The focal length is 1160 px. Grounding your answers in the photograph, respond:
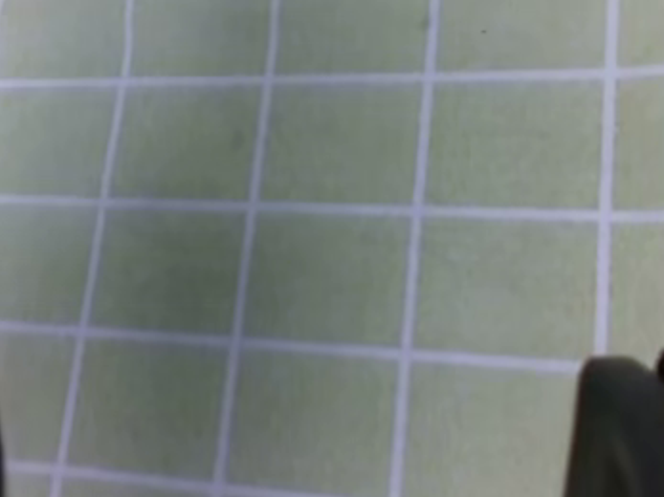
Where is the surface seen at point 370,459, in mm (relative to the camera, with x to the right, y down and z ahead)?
(10, 54, 303)

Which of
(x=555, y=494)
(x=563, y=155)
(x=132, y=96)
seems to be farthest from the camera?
(x=132, y=96)

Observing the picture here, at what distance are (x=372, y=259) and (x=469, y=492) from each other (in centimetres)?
6.6

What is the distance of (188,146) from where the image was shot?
34.2 cm

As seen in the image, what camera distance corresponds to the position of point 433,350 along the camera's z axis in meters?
0.308

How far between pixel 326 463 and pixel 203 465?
34mm

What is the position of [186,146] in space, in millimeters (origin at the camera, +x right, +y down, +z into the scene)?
(-43, -30, 343)

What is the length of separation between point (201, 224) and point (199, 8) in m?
0.070

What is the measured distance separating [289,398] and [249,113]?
0.085m

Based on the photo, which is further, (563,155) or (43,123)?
(43,123)

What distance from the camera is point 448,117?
0.325m

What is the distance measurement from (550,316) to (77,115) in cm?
15.4

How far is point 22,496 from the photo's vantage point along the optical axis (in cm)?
32.3

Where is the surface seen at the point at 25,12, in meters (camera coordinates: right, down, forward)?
(-0.099, -0.077, 0.369)

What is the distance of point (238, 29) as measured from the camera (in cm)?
34.9

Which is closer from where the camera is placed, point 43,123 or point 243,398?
point 243,398

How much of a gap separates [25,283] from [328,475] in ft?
0.356

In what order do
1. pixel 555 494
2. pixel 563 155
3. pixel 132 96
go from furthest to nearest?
pixel 132 96
pixel 563 155
pixel 555 494

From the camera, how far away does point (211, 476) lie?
312 mm

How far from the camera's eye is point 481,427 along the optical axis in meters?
0.299

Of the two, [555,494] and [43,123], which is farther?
[43,123]

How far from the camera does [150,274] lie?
0.334 meters

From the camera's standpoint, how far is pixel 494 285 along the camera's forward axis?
0.309 m
